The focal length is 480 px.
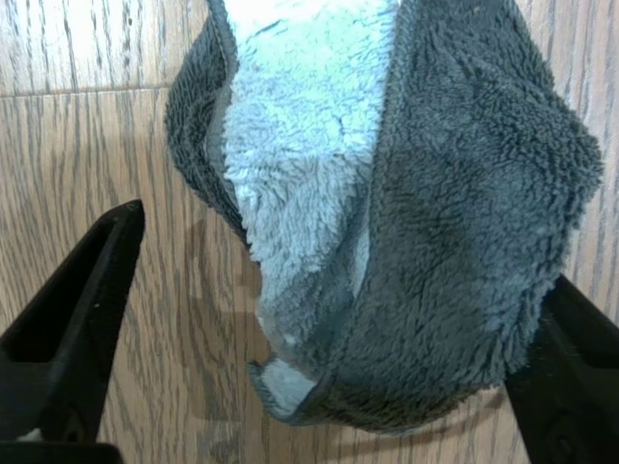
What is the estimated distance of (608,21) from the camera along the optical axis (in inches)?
7.07

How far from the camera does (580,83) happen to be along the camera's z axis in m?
0.183

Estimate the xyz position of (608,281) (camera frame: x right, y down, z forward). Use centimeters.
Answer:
(11.5, 1.9, 19.6)

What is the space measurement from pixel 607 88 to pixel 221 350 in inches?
7.11

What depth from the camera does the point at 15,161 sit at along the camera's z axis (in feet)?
0.630

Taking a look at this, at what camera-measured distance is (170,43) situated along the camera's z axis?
0.182 m

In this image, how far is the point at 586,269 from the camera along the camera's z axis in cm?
19.5

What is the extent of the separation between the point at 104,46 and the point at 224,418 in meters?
0.166

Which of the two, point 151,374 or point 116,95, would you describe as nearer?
point 116,95

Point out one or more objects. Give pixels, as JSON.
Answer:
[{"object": "cloth", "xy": [379, 213]}]

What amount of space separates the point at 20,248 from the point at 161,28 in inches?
4.47

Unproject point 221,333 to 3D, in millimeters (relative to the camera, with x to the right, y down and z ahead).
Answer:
(-39, 43, 203)

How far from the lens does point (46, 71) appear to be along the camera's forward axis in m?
0.185

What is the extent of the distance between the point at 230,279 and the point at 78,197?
7.3 centimetres

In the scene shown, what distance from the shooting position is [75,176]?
0.631ft

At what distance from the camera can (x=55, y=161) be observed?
7.54 inches
